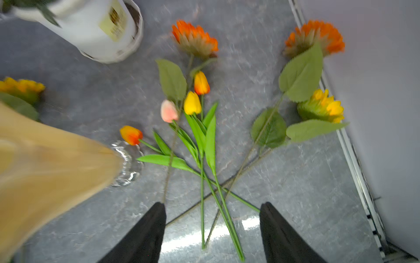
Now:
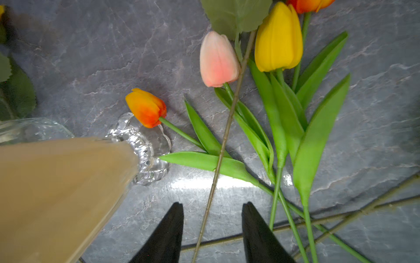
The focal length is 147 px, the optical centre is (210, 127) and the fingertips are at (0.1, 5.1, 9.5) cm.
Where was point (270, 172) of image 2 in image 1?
[198, 162]
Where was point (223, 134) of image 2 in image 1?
[173, 146]
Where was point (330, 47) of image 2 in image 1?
[212, 105]
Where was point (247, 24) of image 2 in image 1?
[180, 97]
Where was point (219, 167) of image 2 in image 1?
[171, 162]
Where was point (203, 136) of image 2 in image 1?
[162, 147]
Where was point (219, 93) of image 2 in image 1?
[171, 125]
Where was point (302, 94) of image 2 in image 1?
[204, 123]
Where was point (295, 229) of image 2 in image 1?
[215, 196]
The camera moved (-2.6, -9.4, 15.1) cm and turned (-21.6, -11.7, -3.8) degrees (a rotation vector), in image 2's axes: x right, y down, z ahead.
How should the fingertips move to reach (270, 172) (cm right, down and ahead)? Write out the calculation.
In image 1: (198, 162)
Lens distortion: small
Without the rotation = (198, 162) rotated by (21.6, 11.7, 3.8) degrees = (228, 106)
Shift in y = 106 - 172 = -66 px
Pixels from centre = 106 - 127 = -21 px
Depth = (focal length · move down - pixels from centre · move ahead) / shift = (147 · (-9.4) - (-21) · 15.1) / (-66) = (-1381.8 - (-317.1)) / (-66) = -1064.7 / (-66) = 16.1 cm
Right of the camera ≈ 6.5 cm
Down from the camera ≈ 4.6 cm
From the fingertips = (right, down, depth) - fingertips = (6.5, 4.6, 16.1) - (0.1, 5.1, 9.5) = (6.4, -0.5, 6.6) cm
Would closing now pinch that exact spot? no
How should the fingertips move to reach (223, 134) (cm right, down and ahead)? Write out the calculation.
In image 1: (173, 146)
Lens distortion: small
Without the rotation = (173, 146) rotated by (21.6, 11.7, 3.8) degrees = (204, 88)
Shift in y = 88 - 134 = -46 px
Pixels from centre = 88 - 127 = -39 px
Depth = (focal length · move down - pixels from centre · move ahead) / shift = (147 · (-9.4) - (-39) · 15.1) / (-46) = (-1381.8 - (-588.9)) / (-46) = -792.9 / (-46) = 17.2 cm
Right of the camera ≈ 1.4 cm
Down from the camera ≈ 0.7 cm
From the fingertips = (right, down, depth) - fingertips = (1.4, 0.7, 17.2) - (0.1, 5.1, 9.5) = (1.3, -4.4, 7.7) cm
Would closing now pinch that exact spot? no
